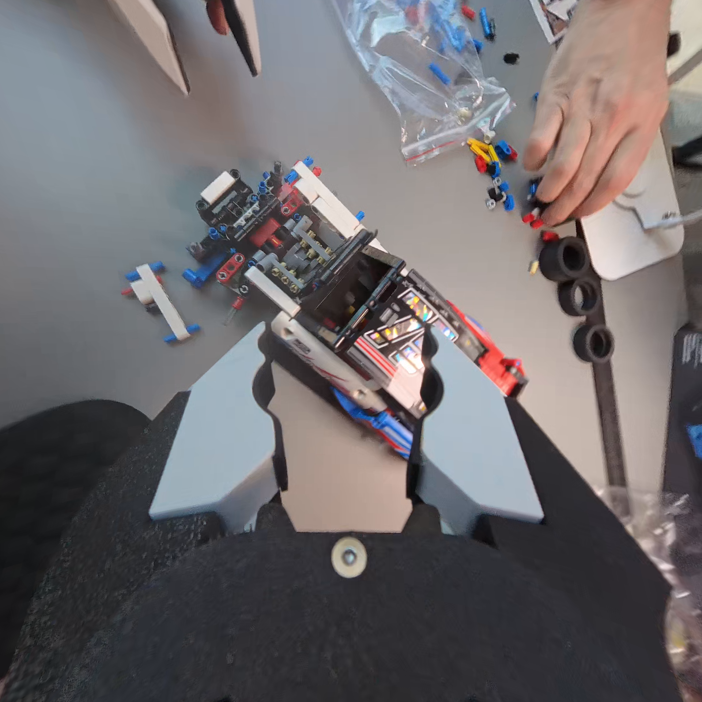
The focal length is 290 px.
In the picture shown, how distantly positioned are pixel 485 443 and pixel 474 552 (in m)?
0.03

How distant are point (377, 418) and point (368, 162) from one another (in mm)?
216

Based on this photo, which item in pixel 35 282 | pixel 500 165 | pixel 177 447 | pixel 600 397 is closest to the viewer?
pixel 177 447

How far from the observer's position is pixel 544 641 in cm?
4.1

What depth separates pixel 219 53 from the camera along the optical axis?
0.22 metres

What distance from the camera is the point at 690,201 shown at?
147.0 centimetres

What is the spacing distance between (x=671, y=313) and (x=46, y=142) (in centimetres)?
62.7

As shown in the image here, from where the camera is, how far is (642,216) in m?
0.34

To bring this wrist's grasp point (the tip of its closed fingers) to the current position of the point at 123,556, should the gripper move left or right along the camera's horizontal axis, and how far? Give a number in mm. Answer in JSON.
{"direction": "left", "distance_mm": 41}

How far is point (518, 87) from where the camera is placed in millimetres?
303

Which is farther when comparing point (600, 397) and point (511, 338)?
point (600, 397)

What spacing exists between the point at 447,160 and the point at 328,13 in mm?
154

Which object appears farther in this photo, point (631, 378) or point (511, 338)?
point (631, 378)

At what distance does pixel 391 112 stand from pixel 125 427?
326 millimetres

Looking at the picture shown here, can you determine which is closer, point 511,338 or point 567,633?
point 567,633

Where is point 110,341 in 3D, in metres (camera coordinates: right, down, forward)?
(-0.164, -0.006, 0.200)

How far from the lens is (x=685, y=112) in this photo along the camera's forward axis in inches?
57.15

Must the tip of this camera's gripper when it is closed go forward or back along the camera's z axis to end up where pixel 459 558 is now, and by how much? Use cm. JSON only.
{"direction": "back", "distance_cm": 10.3}

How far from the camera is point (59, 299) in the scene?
0.19 m

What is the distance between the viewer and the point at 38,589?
0.17m

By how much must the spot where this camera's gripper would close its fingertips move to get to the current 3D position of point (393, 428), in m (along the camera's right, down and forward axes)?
(0.030, 0.069, 0.055)

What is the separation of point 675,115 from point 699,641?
2.22 m

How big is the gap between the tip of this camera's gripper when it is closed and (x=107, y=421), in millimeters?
169

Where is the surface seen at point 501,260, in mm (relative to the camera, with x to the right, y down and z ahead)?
(150, -90, 294)

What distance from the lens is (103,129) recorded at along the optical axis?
0.20 meters

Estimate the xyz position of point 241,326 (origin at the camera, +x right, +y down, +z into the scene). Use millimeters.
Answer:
(-83, -19, 225)

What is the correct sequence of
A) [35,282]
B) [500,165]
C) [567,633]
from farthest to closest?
[500,165]
[35,282]
[567,633]
